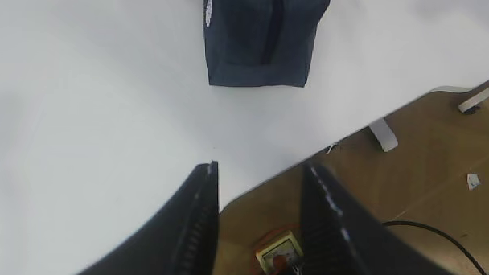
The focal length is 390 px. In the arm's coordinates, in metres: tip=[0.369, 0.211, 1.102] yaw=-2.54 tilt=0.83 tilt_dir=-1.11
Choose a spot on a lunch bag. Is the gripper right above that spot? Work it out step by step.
Lunch bag: at (284, 9)
Where the gripper would land: (211, 257)
Error right in the image ≈ 0.047 m
Error up in the image ≈ 0.198 m
Image right, in the arm's axes = (cos(yaw), sin(yaw)) = (cos(-2.54), sin(-2.54)) = (-0.824, -0.566)
Image up, in the arm's axes = (-sin(yaw), cos(yaw)) = (0.566, -0.824)
Move = error right × image right + error up × image up = 0.047 × (-0.824, -0.566) + 0.198 × (0.566, -0.824) = (0.073, -0.190) m
New position = tip + move = (0.369, 0.211) + (0.073, -0.190) = (0.442, 0.021) m
Length of the move = √(0.073² + (-0.190)²) = 0.204 m
Lined up (within 0.02 m)? 0.204 ≥ 0.02, so no
